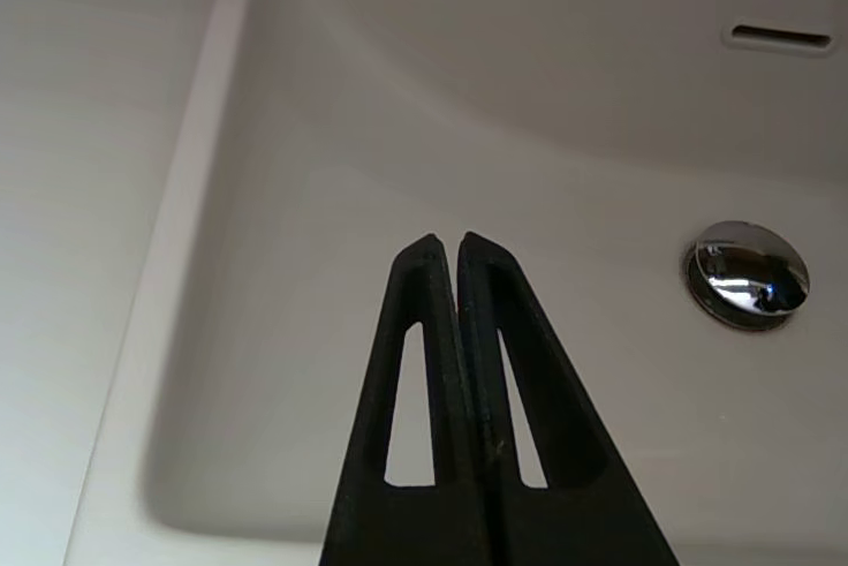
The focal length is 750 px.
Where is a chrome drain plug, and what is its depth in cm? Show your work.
Pixel: (744, 268)
Edge pixels: (702, 232), (789, 319)
Size in pixels = sqrt((789 - 702)^2 + (319 - 232)^2) = 123 px
Physical size: about 6.8 cm
Depth = focal length * physical size / size in pixels = 750 * 6.8 / 123 = 41.5 cm
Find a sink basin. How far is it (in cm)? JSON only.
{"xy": [575, 97], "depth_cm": 44.8}
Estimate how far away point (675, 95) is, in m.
0.45
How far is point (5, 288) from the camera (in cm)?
33.1
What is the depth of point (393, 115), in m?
0.44
